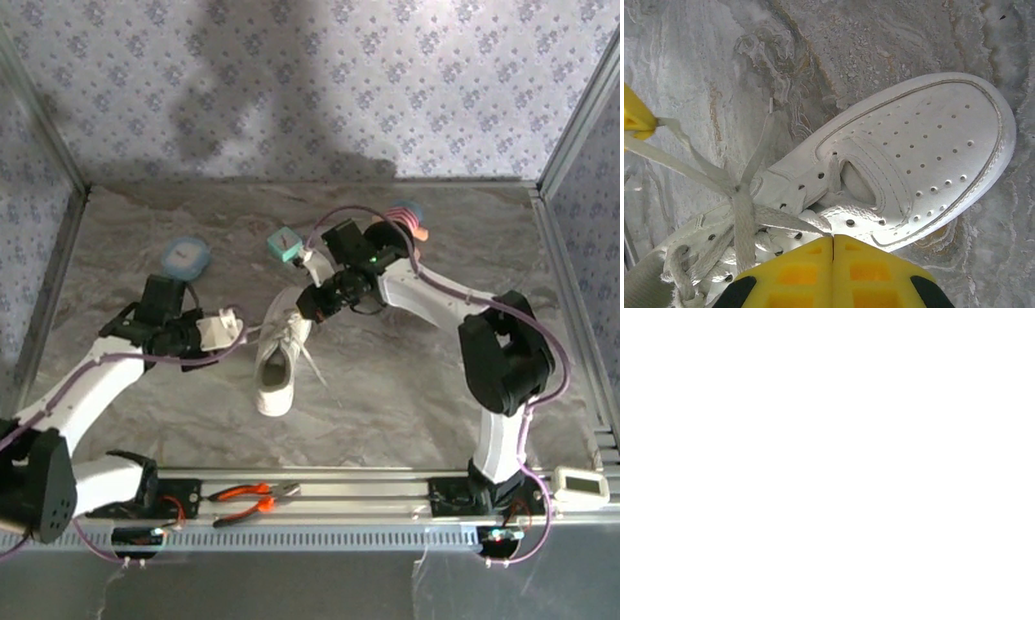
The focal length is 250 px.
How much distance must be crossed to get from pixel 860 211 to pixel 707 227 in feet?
0.268

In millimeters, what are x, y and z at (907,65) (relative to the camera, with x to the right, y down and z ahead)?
(58, -66, 187)

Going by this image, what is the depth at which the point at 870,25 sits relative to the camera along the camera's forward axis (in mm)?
204

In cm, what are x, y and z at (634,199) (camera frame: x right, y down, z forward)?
(-25.4, 5.9, 32.2)

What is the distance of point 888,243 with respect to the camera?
0.397 ft

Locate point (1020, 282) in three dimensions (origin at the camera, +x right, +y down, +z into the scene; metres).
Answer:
(0.110, 0.075, 0.144)

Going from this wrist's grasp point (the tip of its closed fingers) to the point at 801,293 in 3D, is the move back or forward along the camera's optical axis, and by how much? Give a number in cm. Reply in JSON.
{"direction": "back", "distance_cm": 3.5}

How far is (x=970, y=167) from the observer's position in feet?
0.375

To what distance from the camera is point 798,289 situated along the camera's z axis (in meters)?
0.059

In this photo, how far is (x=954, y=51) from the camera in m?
0.173

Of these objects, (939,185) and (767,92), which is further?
(767,92)

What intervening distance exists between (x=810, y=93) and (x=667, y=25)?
0.260 m

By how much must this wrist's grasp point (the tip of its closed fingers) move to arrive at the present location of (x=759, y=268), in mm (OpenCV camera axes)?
(-21, -4, -25)

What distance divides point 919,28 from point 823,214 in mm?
156

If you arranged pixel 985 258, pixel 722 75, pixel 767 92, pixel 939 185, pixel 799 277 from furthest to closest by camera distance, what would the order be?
pixel 722 75 → pixel 767 92 → pixel 985 258 → pixel 939 185 → pixel 799 277

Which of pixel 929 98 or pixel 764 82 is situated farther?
pixel 764 82

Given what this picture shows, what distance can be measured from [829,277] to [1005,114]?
0.359 ft

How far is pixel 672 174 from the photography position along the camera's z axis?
0.294m

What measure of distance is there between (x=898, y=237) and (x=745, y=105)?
0.201 meters

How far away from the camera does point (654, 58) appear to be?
1.108ft

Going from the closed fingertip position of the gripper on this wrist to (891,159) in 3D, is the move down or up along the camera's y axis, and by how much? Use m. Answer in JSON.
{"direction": "up", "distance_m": 0.033}

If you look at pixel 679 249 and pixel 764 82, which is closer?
pixel 679 249

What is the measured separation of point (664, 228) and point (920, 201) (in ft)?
0.981

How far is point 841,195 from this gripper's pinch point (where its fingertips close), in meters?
0.031

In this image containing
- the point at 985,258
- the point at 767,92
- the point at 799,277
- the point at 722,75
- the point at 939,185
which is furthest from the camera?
the point at 722,75

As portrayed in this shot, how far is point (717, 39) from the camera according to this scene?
11.24 inches

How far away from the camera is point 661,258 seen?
5.65 inches
